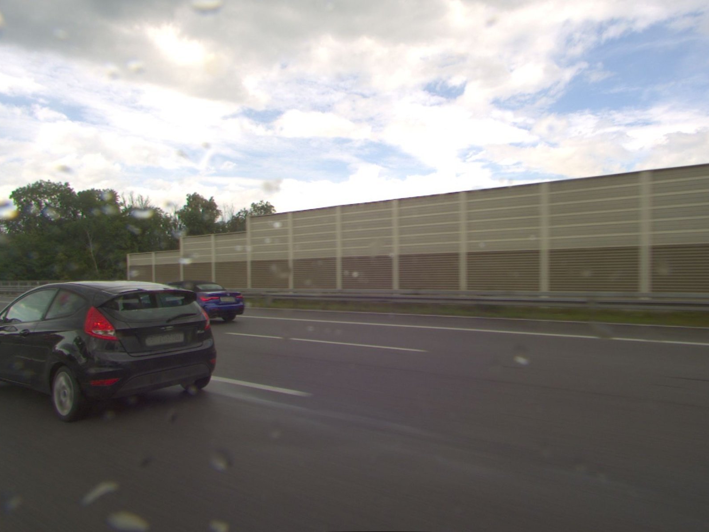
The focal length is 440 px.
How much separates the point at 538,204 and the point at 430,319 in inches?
356

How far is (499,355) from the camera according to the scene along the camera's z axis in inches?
321

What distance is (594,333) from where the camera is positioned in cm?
1100

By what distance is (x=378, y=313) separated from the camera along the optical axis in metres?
18.2

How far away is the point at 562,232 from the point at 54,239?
73877 mm

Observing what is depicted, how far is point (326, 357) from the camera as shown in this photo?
8147 millimetres

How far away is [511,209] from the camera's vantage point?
2078 cm

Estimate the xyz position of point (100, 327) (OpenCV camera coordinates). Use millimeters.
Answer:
(-2486, 586, 4399)

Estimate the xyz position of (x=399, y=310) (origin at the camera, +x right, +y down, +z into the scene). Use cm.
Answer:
(207, 199, 1992)

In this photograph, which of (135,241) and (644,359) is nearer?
(644,359)

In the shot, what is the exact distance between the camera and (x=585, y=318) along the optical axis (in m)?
15.5

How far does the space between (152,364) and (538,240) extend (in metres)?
19.4

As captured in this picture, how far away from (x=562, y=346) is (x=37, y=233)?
8189cm

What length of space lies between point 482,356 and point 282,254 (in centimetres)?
2292

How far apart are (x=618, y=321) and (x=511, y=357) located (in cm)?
930

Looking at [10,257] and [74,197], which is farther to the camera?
[74,197]

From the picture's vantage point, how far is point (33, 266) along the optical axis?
63.1m

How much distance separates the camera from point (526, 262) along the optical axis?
20235mm

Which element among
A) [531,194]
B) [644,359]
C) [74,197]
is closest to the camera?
[644,359]

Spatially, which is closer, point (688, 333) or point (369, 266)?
point (688, 333)

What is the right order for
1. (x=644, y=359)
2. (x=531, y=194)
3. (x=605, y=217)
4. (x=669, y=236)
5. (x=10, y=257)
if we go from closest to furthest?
(x=644, y=359) < (x=669, y=236) < (x=605, y=217) < (x=531, y=194) < (x=10, y=257)

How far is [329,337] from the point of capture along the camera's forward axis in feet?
35.8

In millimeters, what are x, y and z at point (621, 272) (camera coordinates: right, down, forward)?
(11412, 274, 17951)
